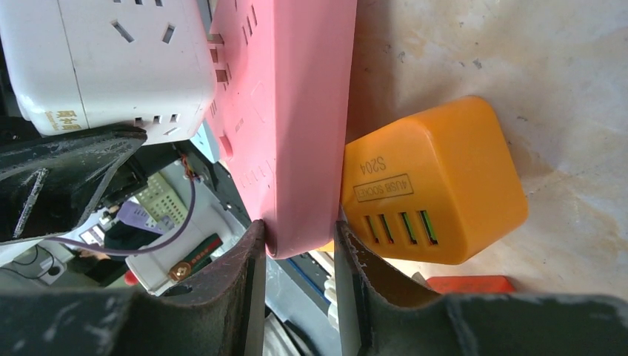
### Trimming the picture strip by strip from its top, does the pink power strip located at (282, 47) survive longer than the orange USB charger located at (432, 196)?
No

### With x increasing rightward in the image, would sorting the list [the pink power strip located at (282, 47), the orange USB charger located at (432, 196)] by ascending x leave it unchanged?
Yes

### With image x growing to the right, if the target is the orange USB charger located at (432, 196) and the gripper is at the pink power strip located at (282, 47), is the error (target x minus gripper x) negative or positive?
Positive

